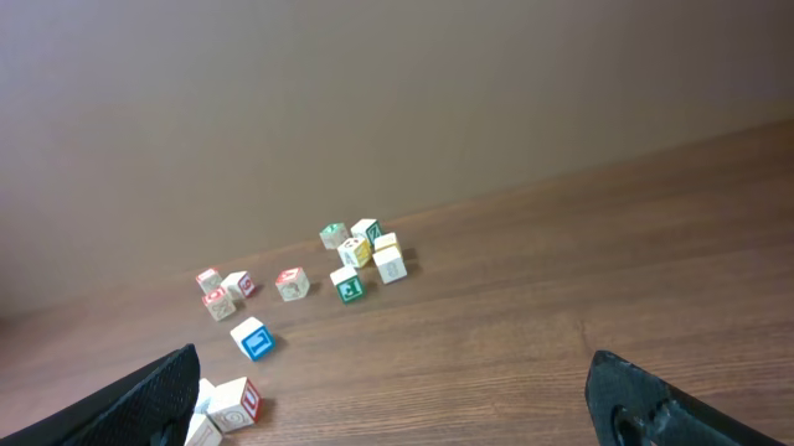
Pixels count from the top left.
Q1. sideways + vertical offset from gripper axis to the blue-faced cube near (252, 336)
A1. 152 millimeters to the left, 217 millimeters down

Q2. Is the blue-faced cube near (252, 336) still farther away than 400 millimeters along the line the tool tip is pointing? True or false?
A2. false

